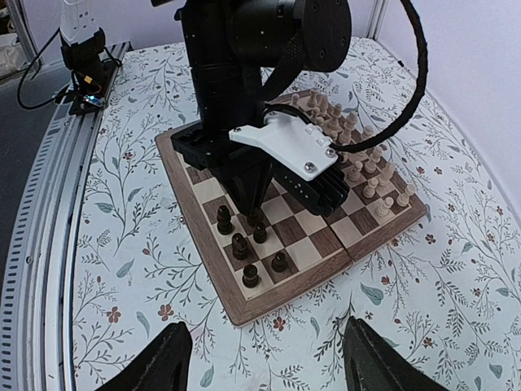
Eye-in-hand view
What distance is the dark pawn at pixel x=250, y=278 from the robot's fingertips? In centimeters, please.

16.1 centimetres

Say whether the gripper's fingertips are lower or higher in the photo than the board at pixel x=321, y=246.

lower

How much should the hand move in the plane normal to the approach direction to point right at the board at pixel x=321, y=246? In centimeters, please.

6.5 centimetres right and 9.2 centimetres down

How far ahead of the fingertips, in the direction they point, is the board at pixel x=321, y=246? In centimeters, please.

18.2 centimetres

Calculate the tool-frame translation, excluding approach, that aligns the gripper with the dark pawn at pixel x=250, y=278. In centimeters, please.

1.1 centimetres left and 9.2 centimetres down

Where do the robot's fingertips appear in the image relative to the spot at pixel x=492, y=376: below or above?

above

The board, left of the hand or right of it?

right

